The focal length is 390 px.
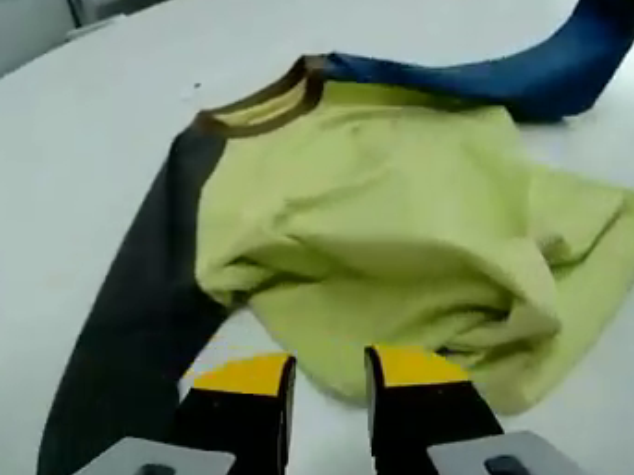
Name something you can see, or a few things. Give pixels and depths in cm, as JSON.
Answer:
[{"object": "dark grey sleeve", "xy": [137, 320], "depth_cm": 21.0}, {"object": "blue sleeve", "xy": [535, 71], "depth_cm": 29.5}, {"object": "garment", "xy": [405, 219], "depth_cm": 18.6}]

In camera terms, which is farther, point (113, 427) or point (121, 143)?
point (121, 143)

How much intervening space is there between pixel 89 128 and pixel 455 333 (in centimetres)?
42.7

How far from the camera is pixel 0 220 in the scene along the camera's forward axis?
0.291 metres

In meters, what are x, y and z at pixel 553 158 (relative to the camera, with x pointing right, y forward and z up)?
(0.197, 0.278, 0.058)

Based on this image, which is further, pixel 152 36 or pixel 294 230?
pixel 152 36

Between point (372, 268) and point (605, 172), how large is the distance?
0.746ft

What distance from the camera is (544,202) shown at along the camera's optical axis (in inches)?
9.63

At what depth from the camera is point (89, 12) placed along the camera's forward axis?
1459 millimetres

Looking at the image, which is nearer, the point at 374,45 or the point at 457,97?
the point at 457,97

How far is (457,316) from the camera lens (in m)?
0.177

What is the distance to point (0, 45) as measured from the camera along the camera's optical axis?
154.3 cm

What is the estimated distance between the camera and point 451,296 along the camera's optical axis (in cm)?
17.7

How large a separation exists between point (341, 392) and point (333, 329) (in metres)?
0.036

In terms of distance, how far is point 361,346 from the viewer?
0.195 m

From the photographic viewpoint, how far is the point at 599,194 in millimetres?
242

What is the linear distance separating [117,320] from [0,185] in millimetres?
281

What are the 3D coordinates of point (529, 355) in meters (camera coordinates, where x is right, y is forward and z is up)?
(0.104, 0.168, -0.063)
